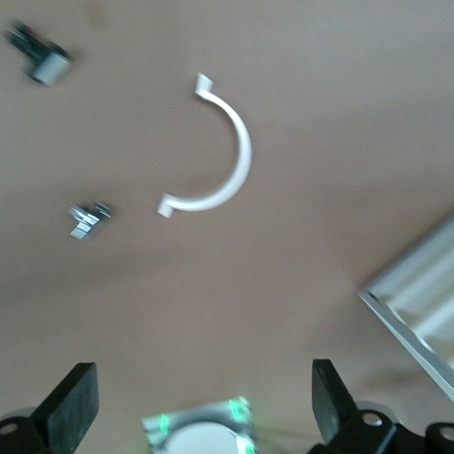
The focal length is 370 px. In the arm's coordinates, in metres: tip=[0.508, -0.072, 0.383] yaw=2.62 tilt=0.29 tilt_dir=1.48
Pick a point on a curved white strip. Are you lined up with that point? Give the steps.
Curved white strip: at (171, 202)
Going straight down, the gripper lands at: (188, 184)
Gap right in the image: about -0.026 m
Gap up in the image: about -0.023 m
Image right, in the arm's axes = (cos(yaw), sin(yaw)) = (cos(2.62), sin(2.62)) = (-0.867, 0.498)
Image up, in the arm's axes = (-sin(yaw), cos(yaw)) = (-0.498, -0.867)
Move = gap right * image right + gap up * image up = -0.026 * (-0.867, 0.498) + (-0.023) * (-0.498, -0.867) = (0.034, 0.007) m
Goal = tip + move = (0.508, -0.072) + (0.034, 0.007) = (0.542, -0.065) m
Distance to move = sqrt(0.034^2 + 0.007^2) = 0.035 m
Lined up (within 0.02 m)? 0.035 >= 0.02, so no
